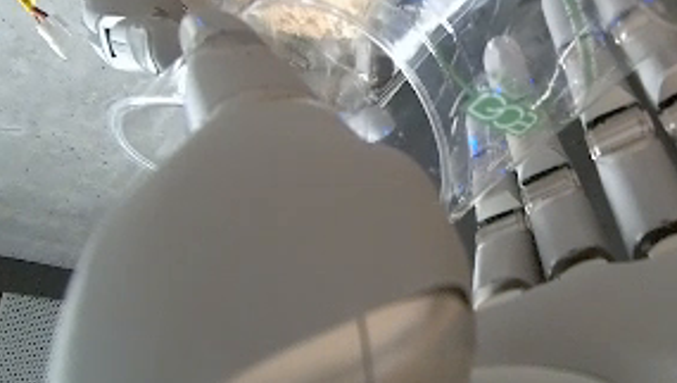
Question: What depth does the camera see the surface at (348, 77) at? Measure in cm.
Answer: about 11.7 cm

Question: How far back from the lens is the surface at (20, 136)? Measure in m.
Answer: about 1.269 m

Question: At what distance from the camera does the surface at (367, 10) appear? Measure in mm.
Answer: about 114 mm

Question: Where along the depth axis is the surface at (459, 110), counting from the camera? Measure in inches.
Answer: about 4.5 in

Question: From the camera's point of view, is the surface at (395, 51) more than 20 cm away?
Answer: no

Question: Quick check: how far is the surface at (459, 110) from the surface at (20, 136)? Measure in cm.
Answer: about 131.5 cm

